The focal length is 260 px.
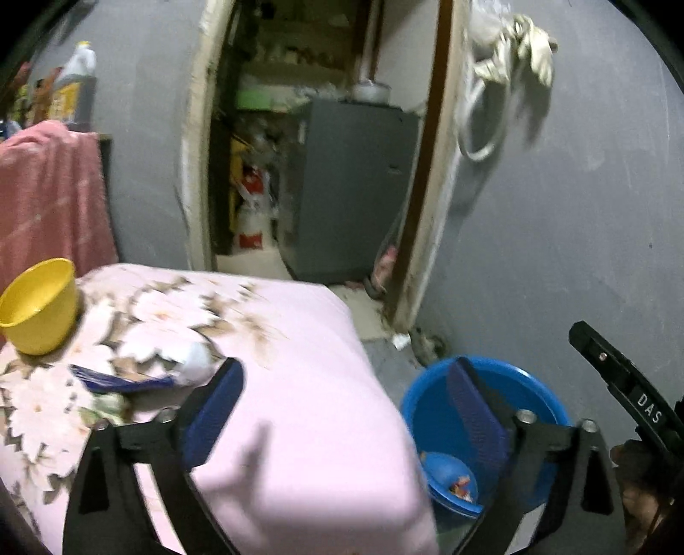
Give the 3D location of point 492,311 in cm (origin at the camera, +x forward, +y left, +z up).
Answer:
(73.3, -47.0, -7.6)

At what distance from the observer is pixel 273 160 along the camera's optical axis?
134.5 cm

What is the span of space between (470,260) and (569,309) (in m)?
0.393

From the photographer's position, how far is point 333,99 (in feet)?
2.642

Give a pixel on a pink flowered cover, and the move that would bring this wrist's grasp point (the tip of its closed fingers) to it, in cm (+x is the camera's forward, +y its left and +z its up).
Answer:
(299, 384), offset (6.0, 3.3, -4.0)

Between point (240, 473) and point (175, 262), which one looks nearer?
point (240, 473)

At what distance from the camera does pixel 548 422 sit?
272mm

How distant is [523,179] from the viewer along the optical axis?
56.7cm

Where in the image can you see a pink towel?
(47, 192)

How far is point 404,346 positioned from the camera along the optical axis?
98.7cm

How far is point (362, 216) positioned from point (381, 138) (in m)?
0.360

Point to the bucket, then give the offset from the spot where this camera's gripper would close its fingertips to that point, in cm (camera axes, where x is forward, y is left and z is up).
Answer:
[428, 419], offset (27.7, -15.1, -19.8)

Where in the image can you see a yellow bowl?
(39, 308)

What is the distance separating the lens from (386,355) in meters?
0.942

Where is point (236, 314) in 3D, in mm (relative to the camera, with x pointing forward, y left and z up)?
(235, 102, -26)

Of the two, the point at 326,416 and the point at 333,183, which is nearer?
the point at 326,416

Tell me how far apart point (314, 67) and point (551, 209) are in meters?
1.777

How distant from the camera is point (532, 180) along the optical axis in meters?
0.537

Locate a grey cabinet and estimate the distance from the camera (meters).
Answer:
[351,192], 1.046 meters

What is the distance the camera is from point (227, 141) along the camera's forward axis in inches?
44.47

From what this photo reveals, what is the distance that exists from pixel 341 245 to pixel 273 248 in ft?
1.929

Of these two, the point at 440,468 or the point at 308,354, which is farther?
the point at 440,468
